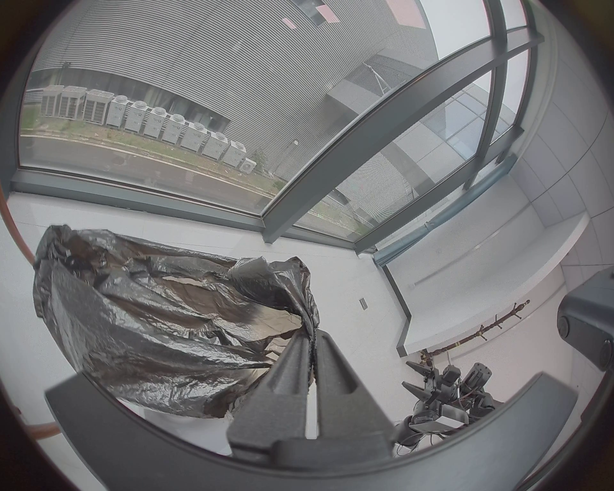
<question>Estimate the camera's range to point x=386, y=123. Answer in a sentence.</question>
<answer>The camera is 0.55 m from point x=386, y=123.</answer>
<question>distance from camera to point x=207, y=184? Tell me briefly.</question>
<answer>Depth: 0.61 m.</answer>
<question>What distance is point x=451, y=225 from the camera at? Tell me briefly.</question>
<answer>2.11 m, roughly.</answer>
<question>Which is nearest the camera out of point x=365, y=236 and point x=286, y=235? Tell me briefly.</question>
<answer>Point x=286, y=235, by the look of it.</answer>
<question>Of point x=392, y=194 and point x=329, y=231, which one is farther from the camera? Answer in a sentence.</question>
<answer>That's point x=329, y=231.</answer>
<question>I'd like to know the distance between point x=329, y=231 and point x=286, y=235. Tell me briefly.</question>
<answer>About 0.47 m, straight-line.</answer>
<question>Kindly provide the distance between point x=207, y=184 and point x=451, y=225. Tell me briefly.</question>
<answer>roughly 3.09 m</answer>
